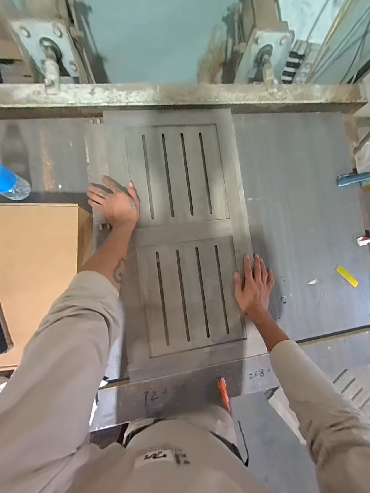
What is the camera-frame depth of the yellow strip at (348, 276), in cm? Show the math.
Edges: (336, 266), (357, 286)
Physical size across the view ~ 9.4 cm
Apparent size = sqrt((357 - 336)**2 + (286 - 266)**2) = 29 px
Focal length ~ 180 px
Depth = focal length * physical size / apparent size = 180 * 9.4 / 29 = 58.3 cm
